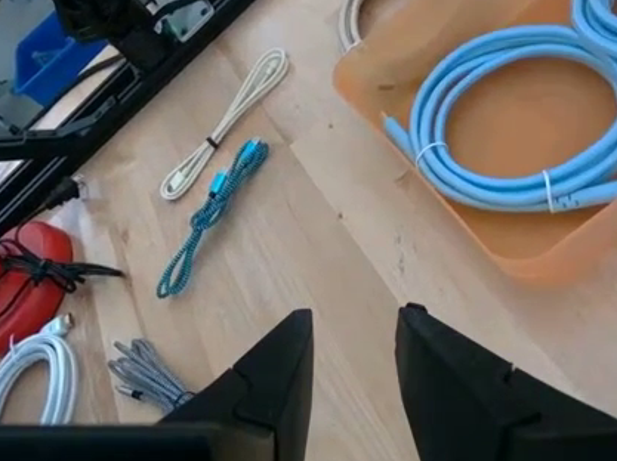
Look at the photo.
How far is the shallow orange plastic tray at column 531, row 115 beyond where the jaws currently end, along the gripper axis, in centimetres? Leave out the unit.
21.4

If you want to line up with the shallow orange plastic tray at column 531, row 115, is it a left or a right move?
right

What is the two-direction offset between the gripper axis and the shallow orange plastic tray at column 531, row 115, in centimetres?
13.2 to the right, 2.5 up

